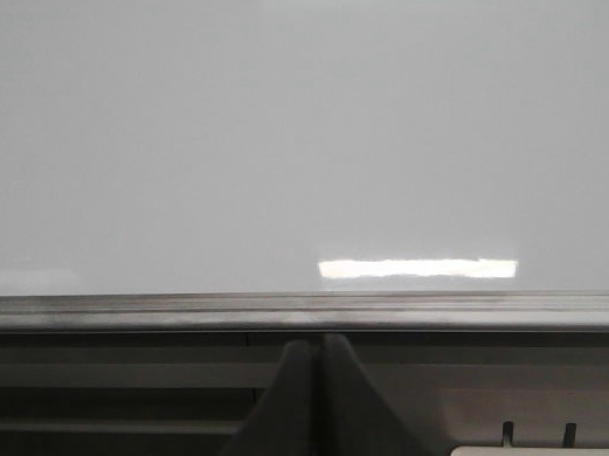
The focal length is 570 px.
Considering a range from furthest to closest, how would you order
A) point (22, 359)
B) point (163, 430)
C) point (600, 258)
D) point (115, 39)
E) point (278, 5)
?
point (163, 430), point (22, 359), point (115, 39), point (278, 5), point (600, 258)

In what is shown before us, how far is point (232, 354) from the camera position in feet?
1.15

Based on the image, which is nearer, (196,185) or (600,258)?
(600,258)

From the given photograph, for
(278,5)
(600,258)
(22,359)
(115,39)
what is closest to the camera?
(600,258)

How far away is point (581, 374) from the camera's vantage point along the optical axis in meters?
0.34

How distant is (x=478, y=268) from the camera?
0.31 metres

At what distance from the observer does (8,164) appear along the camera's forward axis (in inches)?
14.14

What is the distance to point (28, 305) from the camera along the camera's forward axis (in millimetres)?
344

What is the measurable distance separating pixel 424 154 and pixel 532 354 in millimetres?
131

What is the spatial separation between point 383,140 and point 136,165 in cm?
14.8

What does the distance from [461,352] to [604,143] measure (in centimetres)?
13.7

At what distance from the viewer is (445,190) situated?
31.2cm

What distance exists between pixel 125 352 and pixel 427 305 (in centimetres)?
18.5

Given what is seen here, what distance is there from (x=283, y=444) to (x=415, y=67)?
272 millimetres

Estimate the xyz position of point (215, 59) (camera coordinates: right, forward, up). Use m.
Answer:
(-0.052, 0.336, 0.099)

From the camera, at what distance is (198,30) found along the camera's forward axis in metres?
0.34

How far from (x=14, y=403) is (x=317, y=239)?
0.26 metres

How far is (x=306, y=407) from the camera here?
87mm

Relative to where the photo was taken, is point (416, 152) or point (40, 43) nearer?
point (416, 152)

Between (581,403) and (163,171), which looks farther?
(581,403)

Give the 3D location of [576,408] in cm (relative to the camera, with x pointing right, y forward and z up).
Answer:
(17.7, 37.2, -11.8)

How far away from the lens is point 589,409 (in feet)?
1.22

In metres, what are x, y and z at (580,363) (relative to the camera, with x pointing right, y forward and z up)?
(0.161, 0.334, -0.079)
